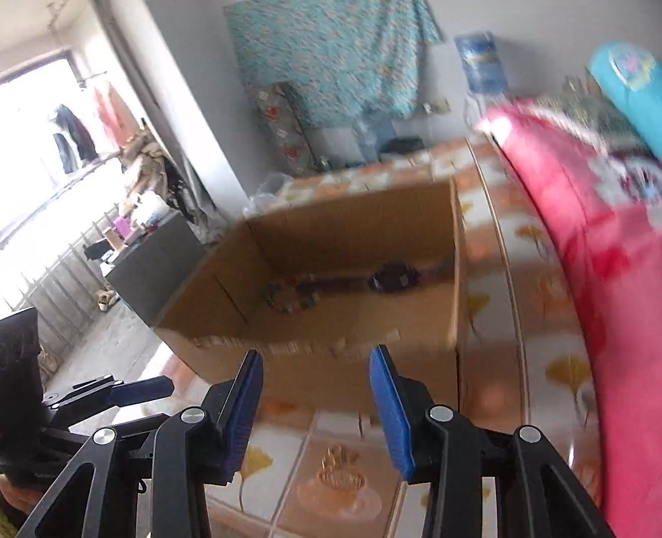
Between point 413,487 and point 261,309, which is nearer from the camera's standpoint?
point 413,487

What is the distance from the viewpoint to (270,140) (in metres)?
2.015

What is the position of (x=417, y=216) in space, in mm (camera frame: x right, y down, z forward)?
(99, -61, 344)

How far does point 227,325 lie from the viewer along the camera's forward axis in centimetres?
38.2

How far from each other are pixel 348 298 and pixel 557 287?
0.248m

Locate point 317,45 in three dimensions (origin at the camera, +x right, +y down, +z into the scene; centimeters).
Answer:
(-6.3, -143.1, 160.3)

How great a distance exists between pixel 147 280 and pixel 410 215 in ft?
4.991

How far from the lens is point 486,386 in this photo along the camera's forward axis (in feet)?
0.748

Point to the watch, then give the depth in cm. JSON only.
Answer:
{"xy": [393, 278], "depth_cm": 36.1}

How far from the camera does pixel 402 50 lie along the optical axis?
4.983 ft

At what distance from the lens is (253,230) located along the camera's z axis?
441 millimetres

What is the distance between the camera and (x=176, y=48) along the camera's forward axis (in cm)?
128.8

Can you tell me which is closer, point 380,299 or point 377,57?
point 380,299

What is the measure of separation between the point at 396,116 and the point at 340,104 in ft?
1.231

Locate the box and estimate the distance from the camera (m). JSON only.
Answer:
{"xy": [358, 231], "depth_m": 0.385}

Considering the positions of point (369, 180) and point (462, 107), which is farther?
point (462, 107)

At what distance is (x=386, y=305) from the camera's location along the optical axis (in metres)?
0.351

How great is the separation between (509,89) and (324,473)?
2.135 metres

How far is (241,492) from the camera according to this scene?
0.223 metres
